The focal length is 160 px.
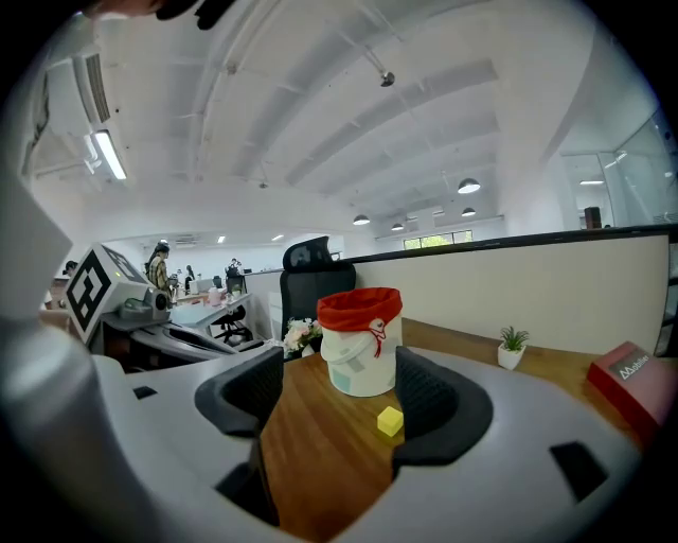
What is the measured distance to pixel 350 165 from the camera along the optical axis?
3816mm

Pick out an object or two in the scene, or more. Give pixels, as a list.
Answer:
- yellow block [390,420]

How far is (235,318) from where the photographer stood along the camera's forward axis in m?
2.200

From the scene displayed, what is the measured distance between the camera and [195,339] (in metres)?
0.136

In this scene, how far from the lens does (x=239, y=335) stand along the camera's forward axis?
233.6cm

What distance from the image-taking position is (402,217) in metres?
5.886

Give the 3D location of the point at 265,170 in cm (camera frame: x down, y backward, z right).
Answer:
(-241.0, -336.9, -173.3)

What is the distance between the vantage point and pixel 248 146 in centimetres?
251.4

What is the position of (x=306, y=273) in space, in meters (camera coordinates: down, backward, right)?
(0.025, -0.893, -0.167)

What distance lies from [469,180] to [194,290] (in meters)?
6.144

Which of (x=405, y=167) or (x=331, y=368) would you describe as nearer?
(x=331, y=368)

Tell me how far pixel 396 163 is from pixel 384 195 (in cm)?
151.8

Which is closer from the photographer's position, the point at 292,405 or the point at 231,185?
the point at 292,405

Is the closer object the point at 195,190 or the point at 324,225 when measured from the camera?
the point at 195,190

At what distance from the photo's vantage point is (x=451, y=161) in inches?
124.39

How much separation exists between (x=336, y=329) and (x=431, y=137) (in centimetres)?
430.2

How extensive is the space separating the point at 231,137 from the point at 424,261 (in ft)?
11.922

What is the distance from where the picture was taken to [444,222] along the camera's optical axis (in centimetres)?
492.4
